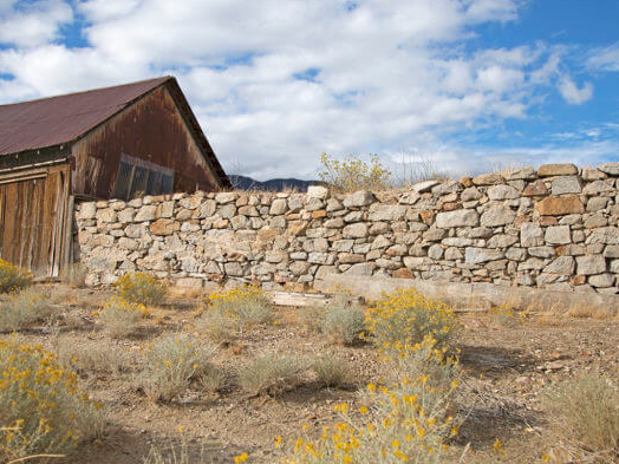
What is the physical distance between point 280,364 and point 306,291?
13.8 ft

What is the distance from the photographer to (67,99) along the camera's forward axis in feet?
47.4

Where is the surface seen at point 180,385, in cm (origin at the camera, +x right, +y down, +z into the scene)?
(-110, 131, 400)

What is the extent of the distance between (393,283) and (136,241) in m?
5.73

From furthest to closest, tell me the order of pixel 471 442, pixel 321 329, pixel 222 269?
pixel 222 269, pixel 321 329, pixel 471 442

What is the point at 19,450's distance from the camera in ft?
8.30

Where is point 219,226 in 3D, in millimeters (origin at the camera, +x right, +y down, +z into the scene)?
(-1803, -117, 9354)

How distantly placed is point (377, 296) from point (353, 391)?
360 cm

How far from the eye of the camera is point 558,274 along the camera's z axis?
7.02 metres

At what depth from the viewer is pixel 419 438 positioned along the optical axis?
2.21 m

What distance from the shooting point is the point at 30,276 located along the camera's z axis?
9.84 metres

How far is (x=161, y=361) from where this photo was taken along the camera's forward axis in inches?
167

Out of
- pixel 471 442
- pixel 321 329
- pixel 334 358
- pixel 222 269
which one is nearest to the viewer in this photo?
pixel 471 442

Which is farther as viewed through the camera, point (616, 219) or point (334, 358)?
point (616, 219)

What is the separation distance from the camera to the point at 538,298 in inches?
275

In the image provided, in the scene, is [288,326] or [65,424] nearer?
[65,424]

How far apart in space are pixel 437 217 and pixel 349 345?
3173 mm

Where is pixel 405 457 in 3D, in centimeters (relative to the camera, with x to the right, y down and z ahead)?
(42, 99, 206)

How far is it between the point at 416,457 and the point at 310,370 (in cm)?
264

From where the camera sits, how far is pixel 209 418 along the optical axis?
376cm

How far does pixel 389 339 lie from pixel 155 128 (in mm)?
10374

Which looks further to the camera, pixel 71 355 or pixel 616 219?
pixel 616 219

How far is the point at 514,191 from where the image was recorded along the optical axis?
24.1ft
